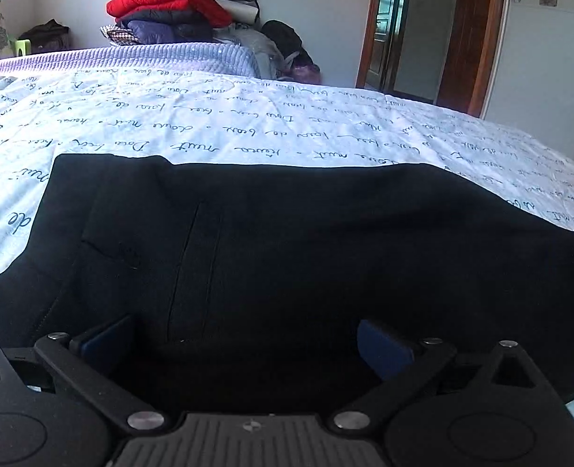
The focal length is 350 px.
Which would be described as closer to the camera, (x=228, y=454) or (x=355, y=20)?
(x=228, y=454)

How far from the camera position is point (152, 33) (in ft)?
4.776

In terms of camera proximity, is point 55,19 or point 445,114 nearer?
point 445,114

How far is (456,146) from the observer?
453mm

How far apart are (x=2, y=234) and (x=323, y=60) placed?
98.41 inches

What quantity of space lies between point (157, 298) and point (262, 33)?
233.7cm

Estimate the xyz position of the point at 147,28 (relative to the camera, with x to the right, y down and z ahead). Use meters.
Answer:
(-0.686, -1.054, 1.457)

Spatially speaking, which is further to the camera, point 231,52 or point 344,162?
point 231,52

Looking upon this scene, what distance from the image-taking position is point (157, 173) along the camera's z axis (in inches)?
7.80

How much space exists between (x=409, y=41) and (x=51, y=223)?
424.4 cm

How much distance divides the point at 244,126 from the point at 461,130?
1.361 feet

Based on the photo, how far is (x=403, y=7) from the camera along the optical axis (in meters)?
3.247

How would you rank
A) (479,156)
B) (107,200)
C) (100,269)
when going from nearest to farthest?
(100,269) → (107,200) → (479,156)

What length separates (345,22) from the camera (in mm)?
2132

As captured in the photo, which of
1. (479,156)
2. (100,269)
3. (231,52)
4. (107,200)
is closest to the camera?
(100,269)

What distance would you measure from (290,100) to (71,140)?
325mm

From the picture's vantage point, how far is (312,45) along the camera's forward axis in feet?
7.277

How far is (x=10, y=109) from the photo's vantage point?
1.213 ft

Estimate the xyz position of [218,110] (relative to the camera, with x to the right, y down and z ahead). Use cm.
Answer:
(-8.3, -15.4, 41.3)

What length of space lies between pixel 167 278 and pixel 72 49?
286.7cm

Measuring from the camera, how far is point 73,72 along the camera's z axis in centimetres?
56.0

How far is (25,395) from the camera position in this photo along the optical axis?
53 millimetres

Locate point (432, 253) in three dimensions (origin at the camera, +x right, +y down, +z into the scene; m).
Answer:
(0.087, 0.012, 0.197)
